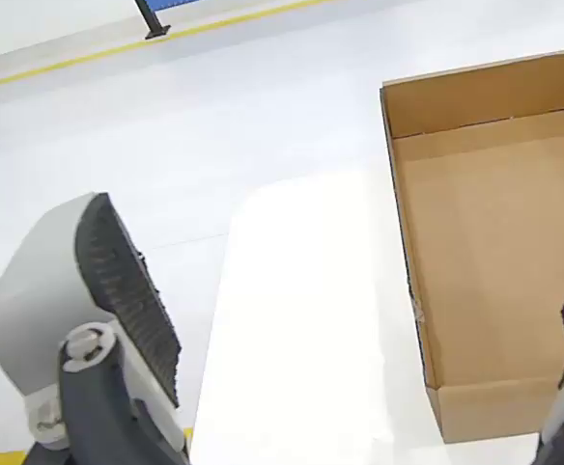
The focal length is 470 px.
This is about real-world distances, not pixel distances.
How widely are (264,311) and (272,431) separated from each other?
9.7 cm

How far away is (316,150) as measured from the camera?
1.62 meters

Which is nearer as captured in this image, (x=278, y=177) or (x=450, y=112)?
(x=450, y=112)

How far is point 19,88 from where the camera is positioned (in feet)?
9.00

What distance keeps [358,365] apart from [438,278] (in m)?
0.09

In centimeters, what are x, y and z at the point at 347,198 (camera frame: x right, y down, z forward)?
(6.3, -3.3, 44.5)

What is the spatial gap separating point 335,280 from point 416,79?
207 mm

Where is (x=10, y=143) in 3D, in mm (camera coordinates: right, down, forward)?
(-1291, -427, 2328)

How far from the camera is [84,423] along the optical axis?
8.0cm

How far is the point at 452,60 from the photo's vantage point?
68.20 inches

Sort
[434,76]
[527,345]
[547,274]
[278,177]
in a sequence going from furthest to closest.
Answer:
[278,177] > [434,76] > [547,274] > [527,345]

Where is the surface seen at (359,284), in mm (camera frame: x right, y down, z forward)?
(64, 42, 377)

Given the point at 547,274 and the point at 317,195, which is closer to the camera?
the point at 547,274

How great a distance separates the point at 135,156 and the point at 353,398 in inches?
70.50

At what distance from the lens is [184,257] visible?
1484 millimetres

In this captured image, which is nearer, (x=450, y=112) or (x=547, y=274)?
(x=547, y=274)

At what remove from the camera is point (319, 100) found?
1813mm

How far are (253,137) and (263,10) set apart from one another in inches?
45.57

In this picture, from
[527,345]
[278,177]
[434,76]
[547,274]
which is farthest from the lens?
[278,177]

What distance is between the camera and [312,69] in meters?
1.98

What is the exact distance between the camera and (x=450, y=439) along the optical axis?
0.27 m

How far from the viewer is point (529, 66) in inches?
15.94

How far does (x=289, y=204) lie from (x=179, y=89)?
1913mm
